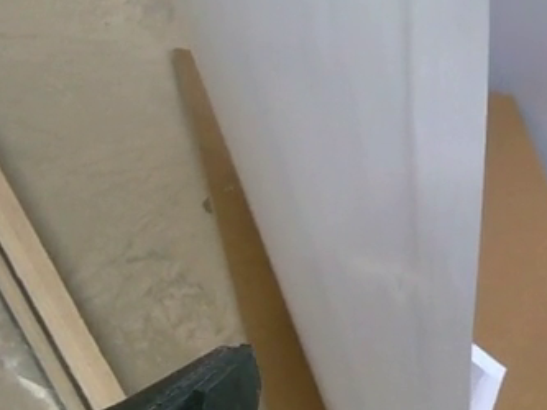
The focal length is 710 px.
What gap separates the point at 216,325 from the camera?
1.261 ft

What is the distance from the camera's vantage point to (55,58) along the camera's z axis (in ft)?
1.390

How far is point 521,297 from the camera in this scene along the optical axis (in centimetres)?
49.1

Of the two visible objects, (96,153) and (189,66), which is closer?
(96,153)

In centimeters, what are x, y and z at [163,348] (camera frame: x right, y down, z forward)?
(-5.2, 7.1, 36.7)

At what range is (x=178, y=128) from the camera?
0.435 metres

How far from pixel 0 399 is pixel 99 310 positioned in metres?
0.057

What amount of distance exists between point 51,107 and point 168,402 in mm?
323

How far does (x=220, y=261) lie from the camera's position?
0.404m

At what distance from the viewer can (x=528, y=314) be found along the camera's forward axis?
486 mm

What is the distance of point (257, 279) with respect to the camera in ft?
1.333

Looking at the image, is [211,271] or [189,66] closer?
[211,271]

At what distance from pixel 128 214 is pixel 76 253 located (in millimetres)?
35

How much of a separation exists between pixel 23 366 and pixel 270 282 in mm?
130

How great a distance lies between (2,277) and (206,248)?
3.88 inches

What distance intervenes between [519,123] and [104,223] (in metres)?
0.368

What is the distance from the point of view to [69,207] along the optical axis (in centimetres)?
38.4

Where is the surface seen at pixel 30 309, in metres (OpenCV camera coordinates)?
(-0.105, 0.047, 0.349)

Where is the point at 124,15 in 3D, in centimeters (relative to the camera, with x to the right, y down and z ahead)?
(-8.5, -11.2, 45.9)

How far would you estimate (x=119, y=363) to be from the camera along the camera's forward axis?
1.166 feet

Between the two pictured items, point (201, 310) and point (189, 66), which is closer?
point (201, 310)
